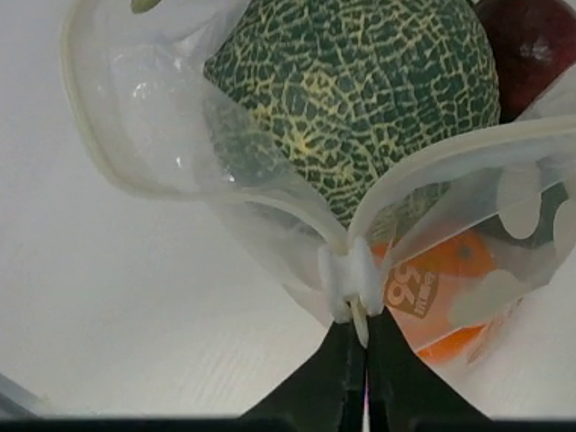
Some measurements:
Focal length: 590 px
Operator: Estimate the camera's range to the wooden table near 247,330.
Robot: wooden table not visible
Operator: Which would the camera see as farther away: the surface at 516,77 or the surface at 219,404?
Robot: the surface at 219,404
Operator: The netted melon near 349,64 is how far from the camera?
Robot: around 19.8 cm
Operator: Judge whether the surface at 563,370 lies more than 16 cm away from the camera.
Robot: yes
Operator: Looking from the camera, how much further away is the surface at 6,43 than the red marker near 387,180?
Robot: not in frame
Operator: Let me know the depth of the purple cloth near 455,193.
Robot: no purple cloth in view
